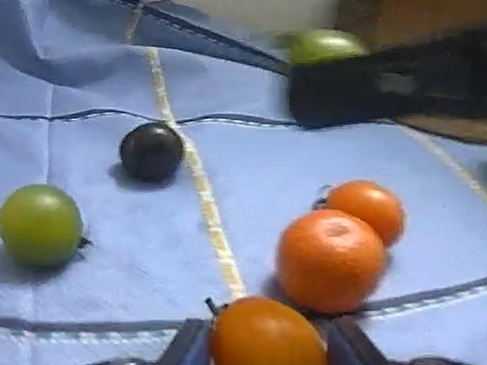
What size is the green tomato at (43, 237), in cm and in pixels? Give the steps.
Real size ≈ 3.2 cm
Edge pixels: (26, 185), (54, 270)
Apparent size = √((54 − 26)² + (270 − 185)²) = 89 px
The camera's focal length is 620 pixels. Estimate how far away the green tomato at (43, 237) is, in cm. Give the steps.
Distance = focal length × real size ÷ apparent size = 620 × 3.2 ÷ 89 = 22.3 cm
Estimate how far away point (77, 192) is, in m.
0.261
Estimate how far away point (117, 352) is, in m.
0.188
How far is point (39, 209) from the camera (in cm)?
20.5
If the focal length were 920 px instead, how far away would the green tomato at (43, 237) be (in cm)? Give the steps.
Distance = focal length × real size ÷ apparent size = 920 × 3.2 ÷ 89 = 33.1 cm
